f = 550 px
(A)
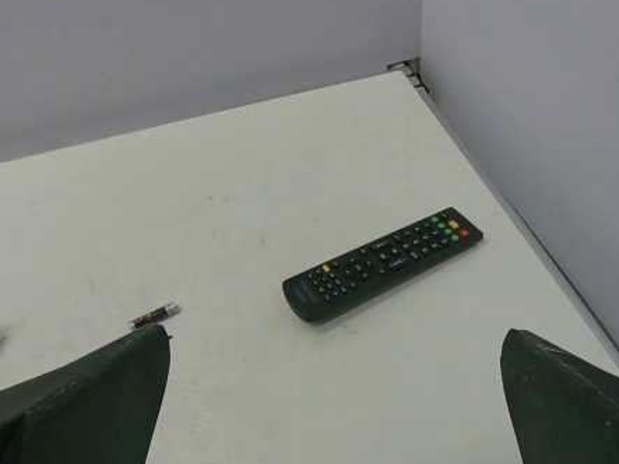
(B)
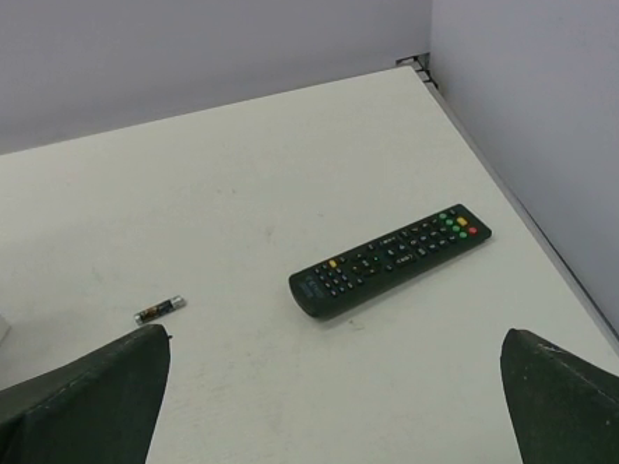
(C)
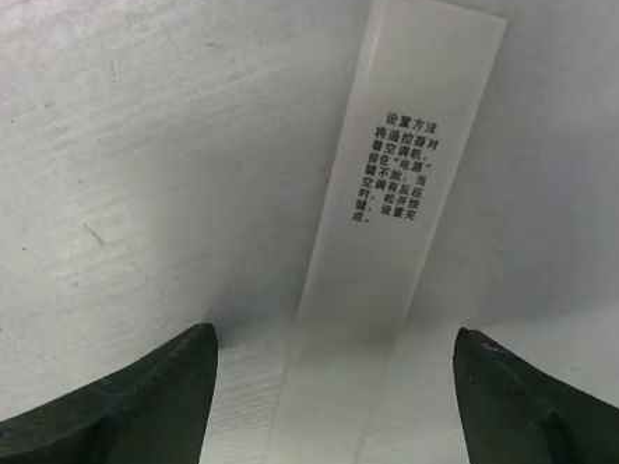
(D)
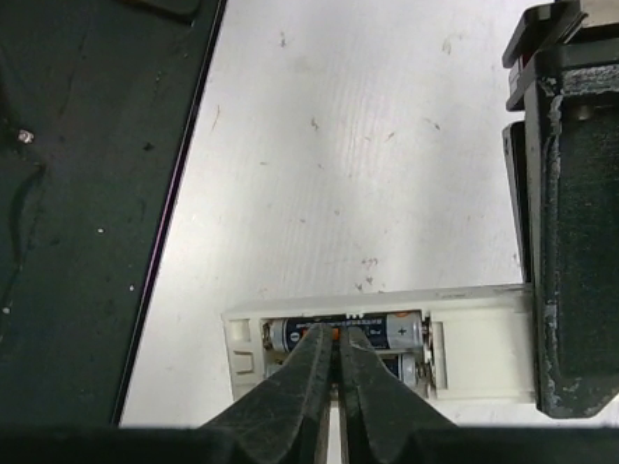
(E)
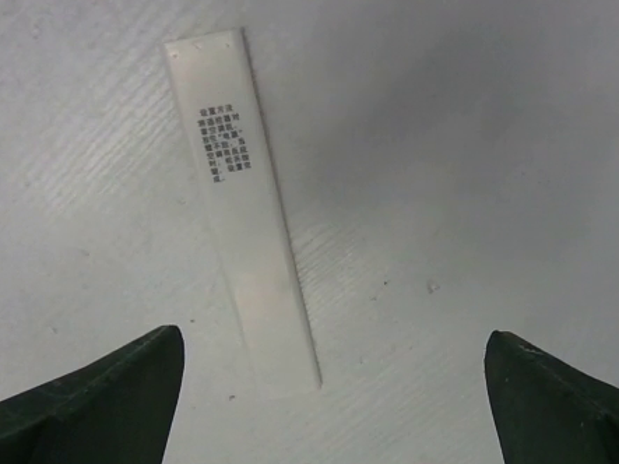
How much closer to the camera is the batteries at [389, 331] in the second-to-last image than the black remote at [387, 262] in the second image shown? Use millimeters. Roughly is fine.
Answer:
324
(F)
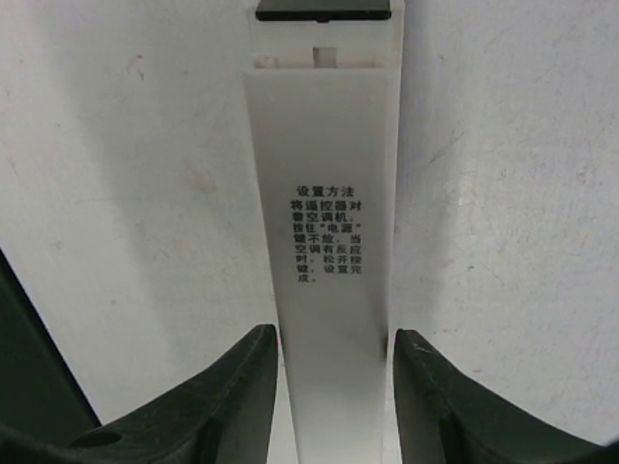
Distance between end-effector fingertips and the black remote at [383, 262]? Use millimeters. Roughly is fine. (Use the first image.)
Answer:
328
